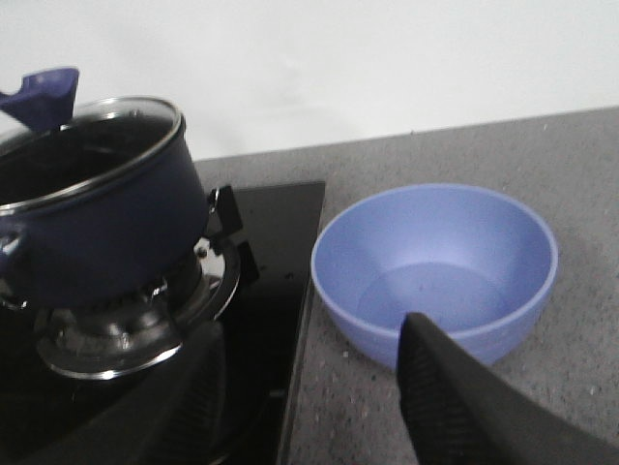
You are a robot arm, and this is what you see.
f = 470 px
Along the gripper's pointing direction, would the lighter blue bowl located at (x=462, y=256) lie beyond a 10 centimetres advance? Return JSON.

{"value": true}

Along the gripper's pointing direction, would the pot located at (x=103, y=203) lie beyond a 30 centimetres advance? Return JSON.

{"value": false}

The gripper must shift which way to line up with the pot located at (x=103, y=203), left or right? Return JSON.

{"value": "left"}

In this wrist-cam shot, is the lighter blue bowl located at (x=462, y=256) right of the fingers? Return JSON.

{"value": true}

